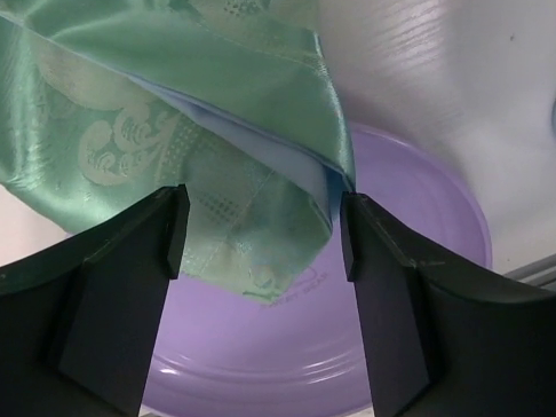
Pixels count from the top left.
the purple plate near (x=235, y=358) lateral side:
left
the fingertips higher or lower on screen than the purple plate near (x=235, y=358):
higher
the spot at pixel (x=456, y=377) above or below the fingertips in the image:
below
